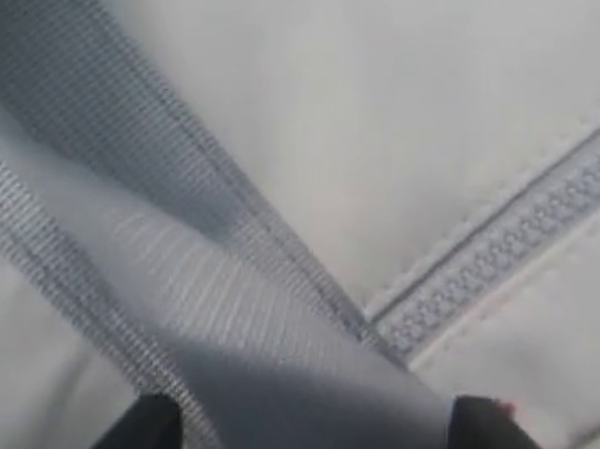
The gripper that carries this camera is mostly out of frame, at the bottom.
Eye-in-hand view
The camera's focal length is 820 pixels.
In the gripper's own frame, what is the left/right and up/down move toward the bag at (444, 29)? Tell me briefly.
The gripper should go 23mm to the right and 53mm up.
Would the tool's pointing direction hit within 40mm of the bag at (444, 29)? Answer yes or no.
no
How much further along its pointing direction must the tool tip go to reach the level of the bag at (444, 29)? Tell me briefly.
Roughly 53mm ahead of the tips.
